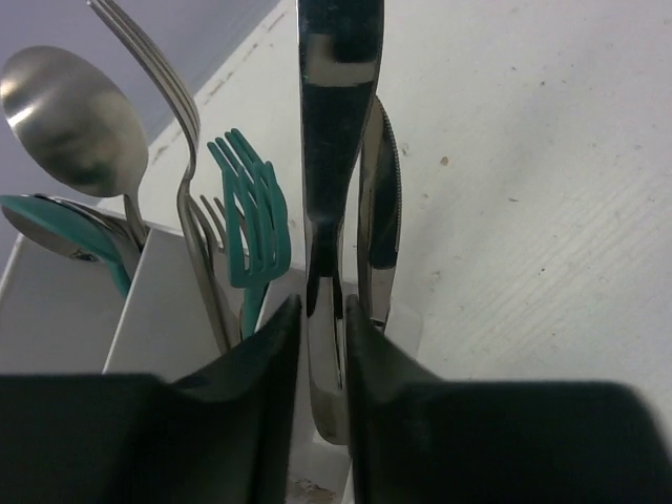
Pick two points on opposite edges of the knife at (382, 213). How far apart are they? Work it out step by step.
Actual size ≈ 1.4 cm
Edge pixels: (358, 213), (400, 214)
Apparent size = sqrt((400 - 358)^2 + (214 - 213)^2) = 42 px
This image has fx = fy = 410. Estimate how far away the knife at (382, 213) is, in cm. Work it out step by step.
Depth = focal length * actual size / apparent size = 410 * 1.4 / 42 = 13.7 cm
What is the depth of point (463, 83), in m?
0.256
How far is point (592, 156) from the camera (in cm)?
21.9
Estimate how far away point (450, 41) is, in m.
0.266
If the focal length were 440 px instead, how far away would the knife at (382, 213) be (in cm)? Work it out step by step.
Depth = focal length * actual size / apparent size = 440 * 1.4 / 42 = 14.7 cm
